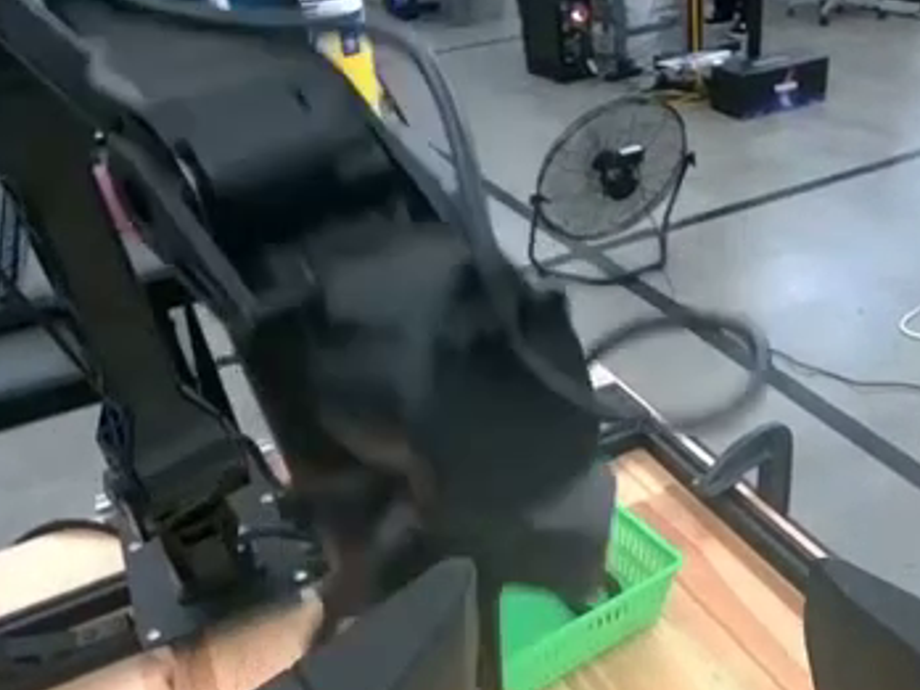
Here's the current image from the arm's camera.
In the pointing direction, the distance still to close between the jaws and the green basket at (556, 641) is 0.37 metres.
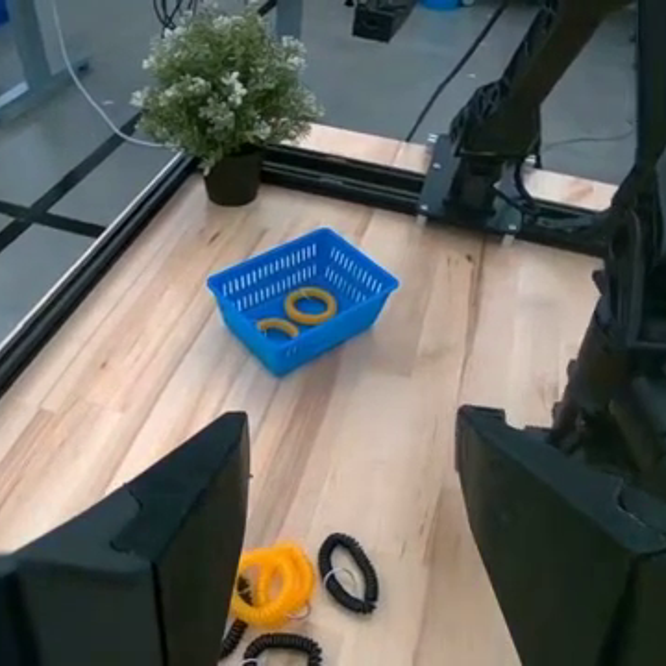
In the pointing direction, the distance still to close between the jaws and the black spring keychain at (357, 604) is 0.23 metres.
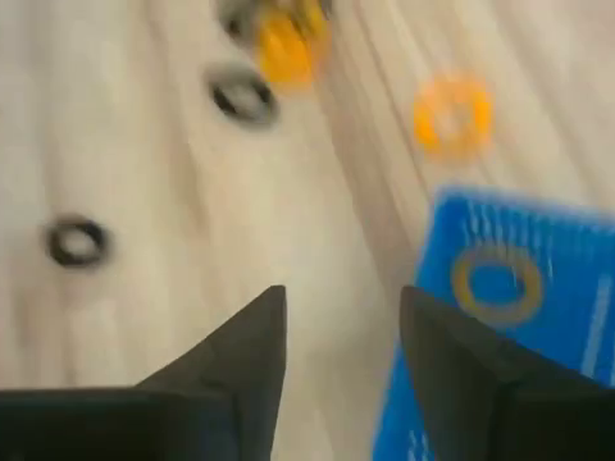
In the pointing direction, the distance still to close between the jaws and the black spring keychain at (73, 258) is 0.22 metres.
